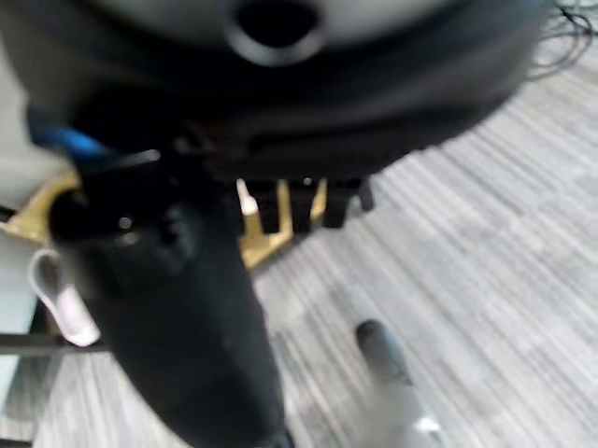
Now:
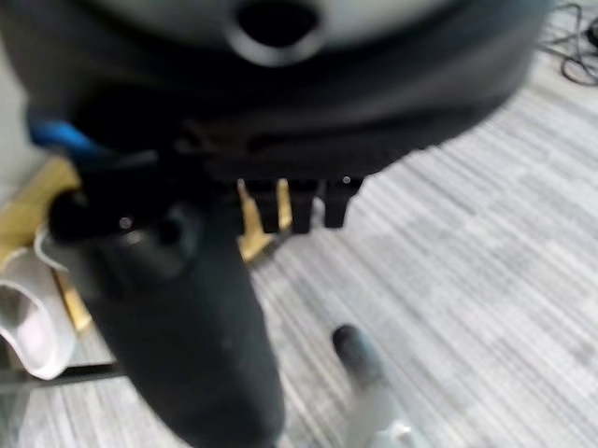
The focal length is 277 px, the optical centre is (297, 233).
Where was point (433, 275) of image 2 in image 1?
[469, 276]
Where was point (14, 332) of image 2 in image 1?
[54, 300]
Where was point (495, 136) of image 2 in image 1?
[552, 132]
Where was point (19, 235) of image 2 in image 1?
hidden
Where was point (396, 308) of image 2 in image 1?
[426, 307]
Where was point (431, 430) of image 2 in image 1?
[453, 434]
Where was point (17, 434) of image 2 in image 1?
[48, 395]
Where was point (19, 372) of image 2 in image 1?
[55, 337]
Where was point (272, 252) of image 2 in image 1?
[300, 243]
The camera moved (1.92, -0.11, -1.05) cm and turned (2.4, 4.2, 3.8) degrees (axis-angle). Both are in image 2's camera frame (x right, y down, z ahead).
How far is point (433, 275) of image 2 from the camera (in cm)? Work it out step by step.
In image 1: (469, 276)
Lens distortion: small
Without the rotation = (469, 276) rotated by (-2.4, -4.2, -3.8) degrees = (446, 275)
Disparity in x = 446 - 433 = 13 px
Pixels from centre = 446 - 297 = 149 px
Depth = (focal length * move right - pixels from centre * move ahead) / disparity = (277 * 1.92 - 149 * (-1.05)) / 13 = (531.84 - (-156.45)) / 13 = 688.29 / 13 = 52.9 cm
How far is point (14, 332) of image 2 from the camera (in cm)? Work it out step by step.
In image 1: (54, 300)
Lens distortion: small
Without the rotation = (54, 300) rotated by (-2.4, -4.2, -3.8) degrees = (18, 336)
Disparity in x = 18 - 14 = 4 px, too small to triangulate
Depth by eye ≈ 39.8 cm
